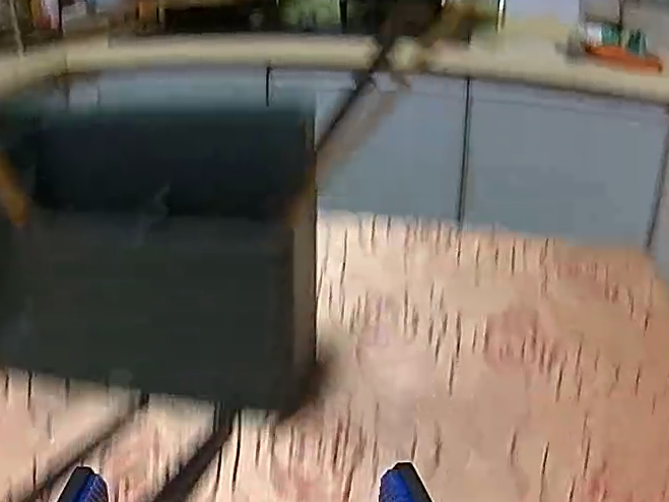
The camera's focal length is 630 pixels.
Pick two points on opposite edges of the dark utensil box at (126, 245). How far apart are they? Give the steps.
True span ≈ 15.9 cm
Endpoints: (126, 110), (126, 386)
Span in the image = 386 - 110 = 276 px
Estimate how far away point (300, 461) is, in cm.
32.1
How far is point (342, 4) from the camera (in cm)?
126.2
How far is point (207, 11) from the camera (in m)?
1.261
